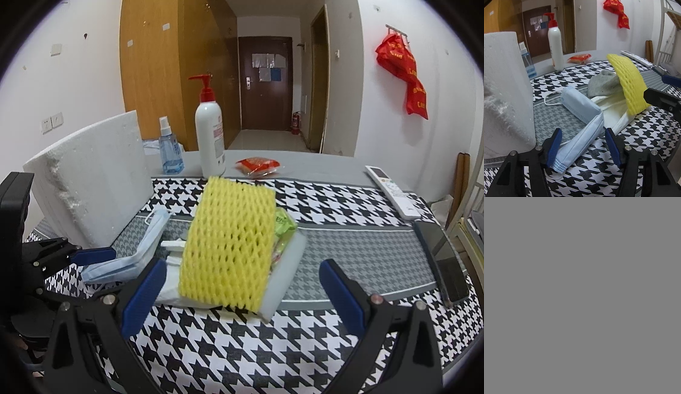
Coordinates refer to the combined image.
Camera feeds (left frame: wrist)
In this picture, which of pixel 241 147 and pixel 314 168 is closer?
pixel 314 168

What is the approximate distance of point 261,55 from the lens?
2619 mm

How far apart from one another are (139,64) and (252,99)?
2.633 meters

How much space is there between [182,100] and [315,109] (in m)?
1.898

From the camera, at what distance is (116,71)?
0.944 meters

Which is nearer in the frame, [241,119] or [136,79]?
[136,79]

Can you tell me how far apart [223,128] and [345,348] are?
2.551 meters

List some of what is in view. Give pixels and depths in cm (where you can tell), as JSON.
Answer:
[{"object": "yellow foam net", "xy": [227, 245]}, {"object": "remote control", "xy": [390, 191], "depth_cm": 26.7}, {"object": "dark phone", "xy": [441, 261]}, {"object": "green wrapper", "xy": [282, 226], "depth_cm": 17.8}, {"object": "small blue spray bottle", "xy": [169, 149], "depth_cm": 35.5}, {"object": "white pump bottle", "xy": [210, 133], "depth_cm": 29.8}]

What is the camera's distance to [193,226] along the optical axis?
0.492ft

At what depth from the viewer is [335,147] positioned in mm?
1463

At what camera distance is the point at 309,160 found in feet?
1.361

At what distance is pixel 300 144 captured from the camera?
9.180 ft

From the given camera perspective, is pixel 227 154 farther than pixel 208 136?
Yes

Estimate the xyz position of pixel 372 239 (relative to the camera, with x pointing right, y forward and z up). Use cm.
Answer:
(17.8, 20.6, -4.5)

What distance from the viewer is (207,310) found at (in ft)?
0.496

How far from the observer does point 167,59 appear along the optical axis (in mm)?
955

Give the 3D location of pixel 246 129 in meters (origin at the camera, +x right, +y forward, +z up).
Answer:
(0.077, 3.607, 1.587)

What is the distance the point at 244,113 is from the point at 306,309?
3801 millimetres
